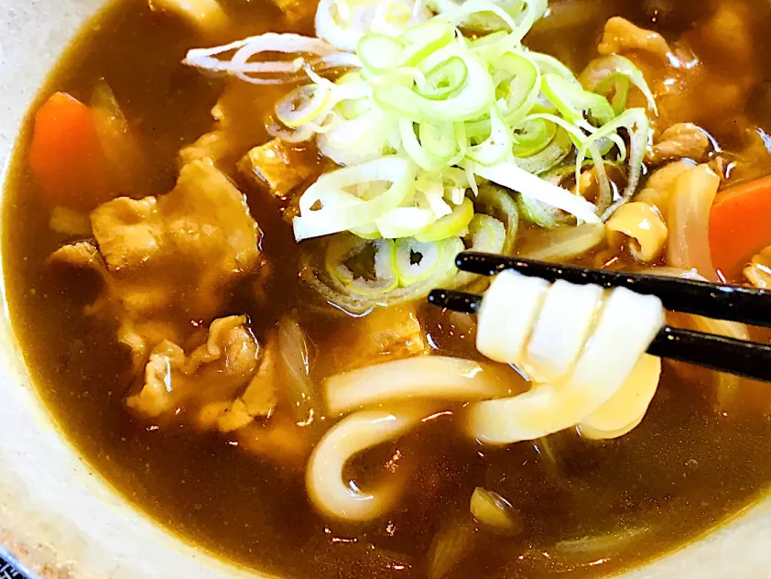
How wide must the gripper open to fit around the fried tofu piece seen at (279, 167)?
=> Approximately 0.02 meters.
Which one is closer to the lens, the white noodle loop seen at (573, 362) or the sliced carrot seen at (68, 153), in this image?
=> The white noodle loop, it seems.
